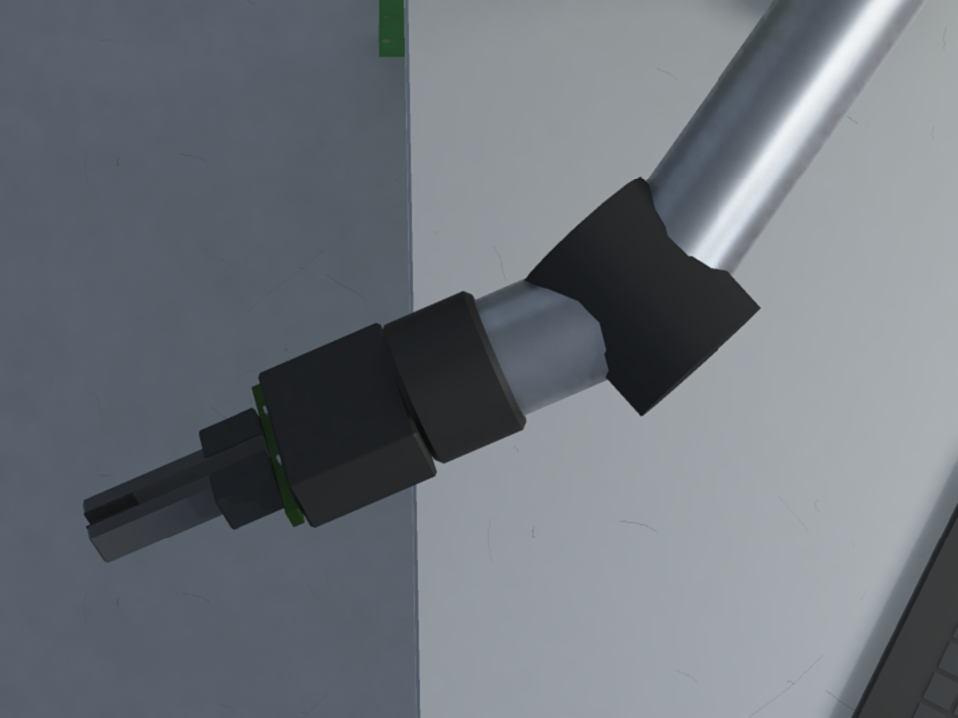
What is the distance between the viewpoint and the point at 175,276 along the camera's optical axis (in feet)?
7.491

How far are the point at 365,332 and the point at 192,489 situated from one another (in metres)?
0.108

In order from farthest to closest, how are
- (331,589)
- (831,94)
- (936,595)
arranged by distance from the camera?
(331,589) > (936,595) > (831,94)

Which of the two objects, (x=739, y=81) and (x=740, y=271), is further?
(x=740, y=271)

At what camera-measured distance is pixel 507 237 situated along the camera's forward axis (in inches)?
59.92

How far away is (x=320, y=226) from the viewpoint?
2.295 metres

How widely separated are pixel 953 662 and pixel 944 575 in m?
0.049

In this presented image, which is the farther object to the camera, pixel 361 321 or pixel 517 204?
pixel 361 321

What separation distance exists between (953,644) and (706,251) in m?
0.406

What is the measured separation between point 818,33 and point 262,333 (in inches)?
45.46

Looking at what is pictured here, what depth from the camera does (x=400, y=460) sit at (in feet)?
3.851

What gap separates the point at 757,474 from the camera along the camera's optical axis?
150.8 cm

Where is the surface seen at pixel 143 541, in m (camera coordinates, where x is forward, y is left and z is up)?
(1.206, 0.152, -0.083)

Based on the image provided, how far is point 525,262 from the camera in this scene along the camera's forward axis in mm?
1520

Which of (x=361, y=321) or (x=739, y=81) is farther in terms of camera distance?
(x=361, y=321)

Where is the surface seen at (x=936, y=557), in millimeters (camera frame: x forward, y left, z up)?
(1493, -257, -112)

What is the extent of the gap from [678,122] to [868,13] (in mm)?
357

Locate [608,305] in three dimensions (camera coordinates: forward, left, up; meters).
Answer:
(1.168, -0.057, 0.023)

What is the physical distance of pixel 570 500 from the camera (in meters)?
1.501

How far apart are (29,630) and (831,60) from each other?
123.5 centimetres

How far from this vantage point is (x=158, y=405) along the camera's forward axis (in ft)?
7.436

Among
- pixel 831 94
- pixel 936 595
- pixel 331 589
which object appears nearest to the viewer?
pixel 831 94

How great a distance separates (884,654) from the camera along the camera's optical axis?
148.6 cm
